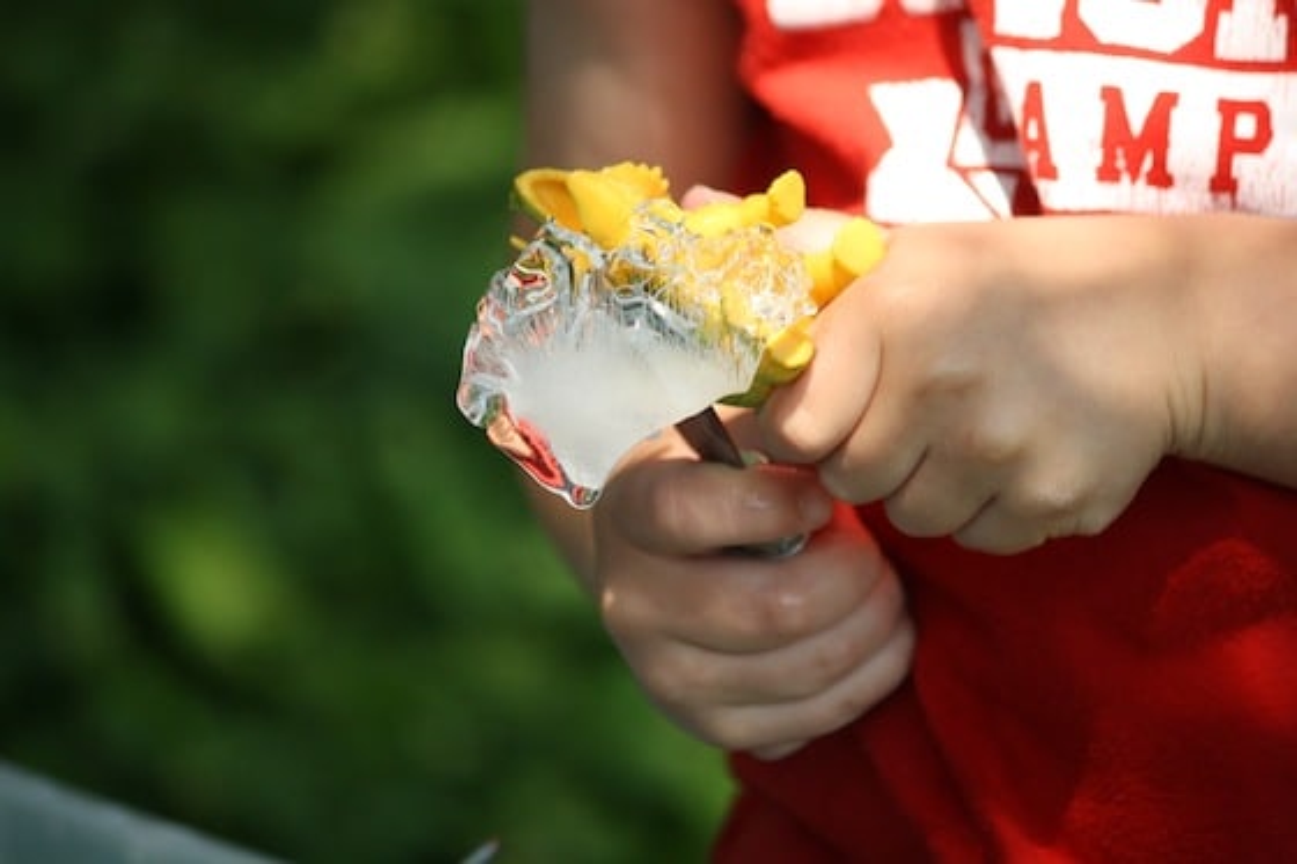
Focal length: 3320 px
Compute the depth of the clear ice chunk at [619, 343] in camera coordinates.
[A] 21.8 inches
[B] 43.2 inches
A
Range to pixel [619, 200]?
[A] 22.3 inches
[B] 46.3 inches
A
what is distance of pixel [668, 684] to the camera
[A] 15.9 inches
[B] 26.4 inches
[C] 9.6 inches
B
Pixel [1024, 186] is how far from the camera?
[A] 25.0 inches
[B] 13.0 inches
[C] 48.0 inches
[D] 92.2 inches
A
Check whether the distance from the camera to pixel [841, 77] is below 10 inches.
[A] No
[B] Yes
A
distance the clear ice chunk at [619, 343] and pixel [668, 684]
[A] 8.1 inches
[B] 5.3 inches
B
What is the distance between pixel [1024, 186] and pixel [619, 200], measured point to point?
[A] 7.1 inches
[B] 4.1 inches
B
